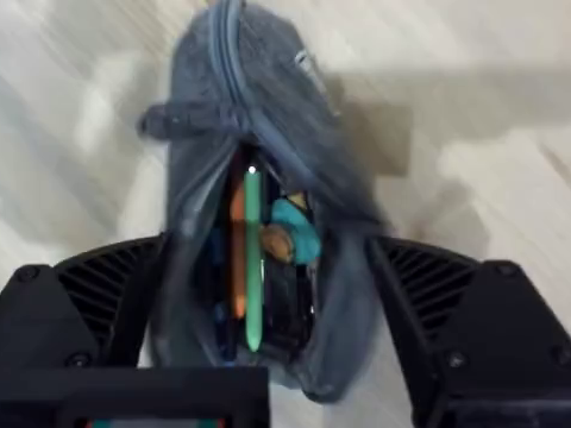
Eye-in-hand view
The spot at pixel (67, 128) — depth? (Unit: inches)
roughly 11.5 inches

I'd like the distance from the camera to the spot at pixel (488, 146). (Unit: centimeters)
roughly 25.8 centimeters

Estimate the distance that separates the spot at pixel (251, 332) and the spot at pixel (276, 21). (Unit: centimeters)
roughly 18.3 centimeters

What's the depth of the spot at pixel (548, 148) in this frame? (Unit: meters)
roughly 0.253 meters

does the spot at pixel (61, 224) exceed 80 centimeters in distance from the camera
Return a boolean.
false

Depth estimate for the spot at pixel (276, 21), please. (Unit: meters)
roughly 0.238 meters

